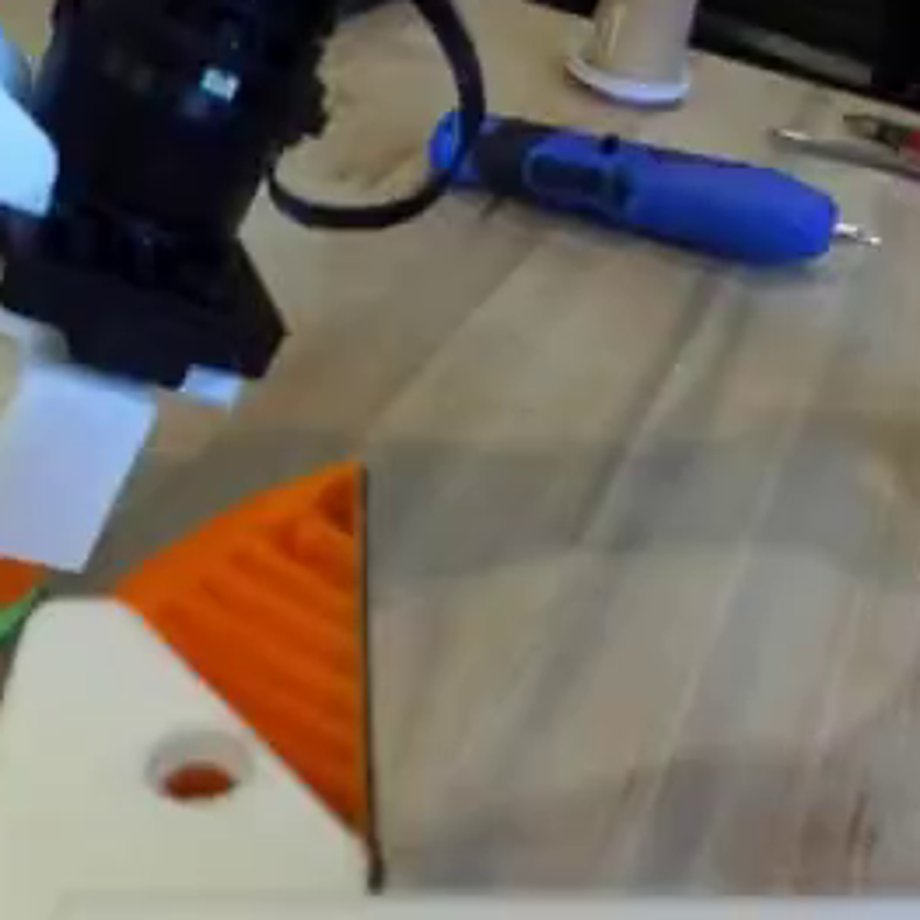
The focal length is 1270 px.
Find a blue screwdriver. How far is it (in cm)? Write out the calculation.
Pixel: (722, 208)
Endpoints: (468, 152), (875, 243)
Span in pixels = sqrt((875 - 468)^2 + (243 - 152)^2) = 417 px
Real span ≈ 22.2 cm
Distance from the camera = focal length * real span / span in pixels = 1270 * 22.2 / 417 = 67.6 cm
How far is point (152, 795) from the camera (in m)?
0.11
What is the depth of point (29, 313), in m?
0.27
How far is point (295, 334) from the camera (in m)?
0.54
